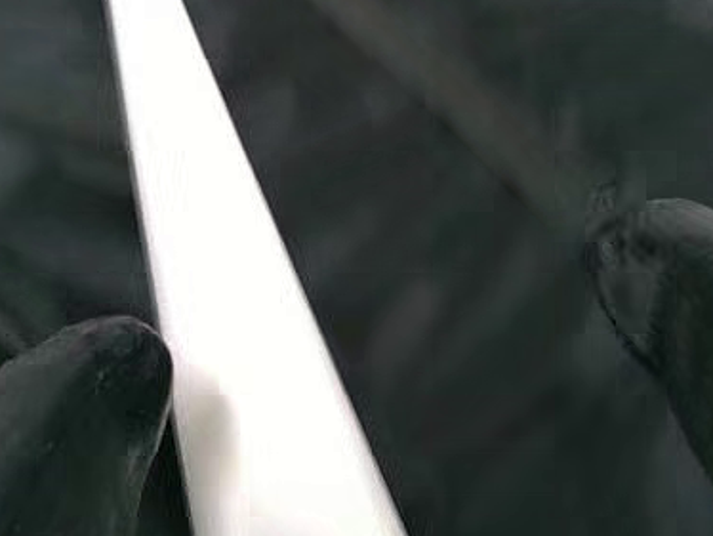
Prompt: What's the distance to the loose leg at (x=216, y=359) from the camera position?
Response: I'd say 0.125 m.

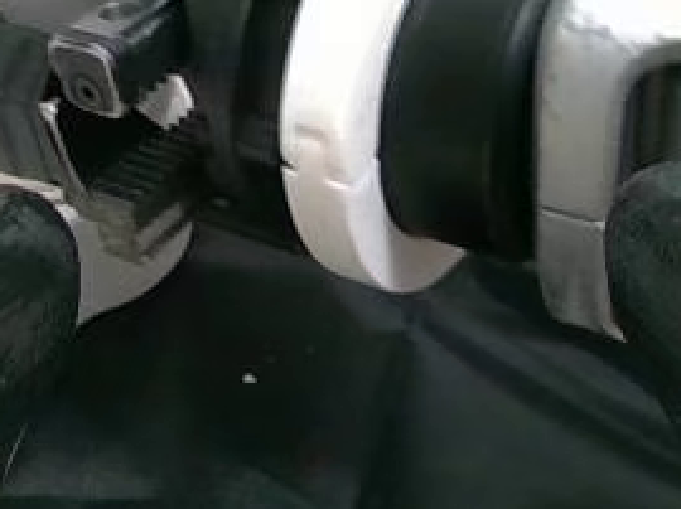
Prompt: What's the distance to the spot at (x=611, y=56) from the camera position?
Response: I'd say 0.110 m.

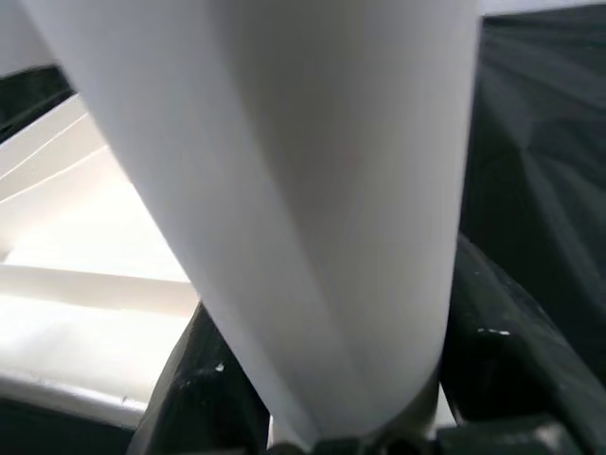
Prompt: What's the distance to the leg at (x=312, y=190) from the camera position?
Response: I'd say 0.049 m.

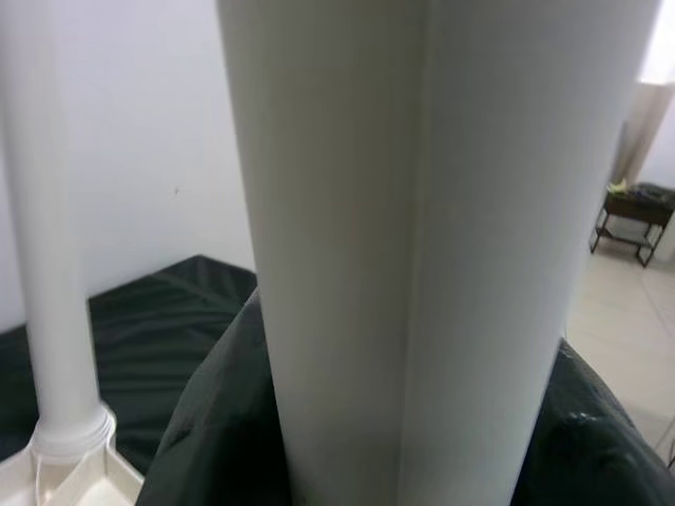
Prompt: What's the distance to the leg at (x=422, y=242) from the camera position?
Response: I'd say 0.052 m.

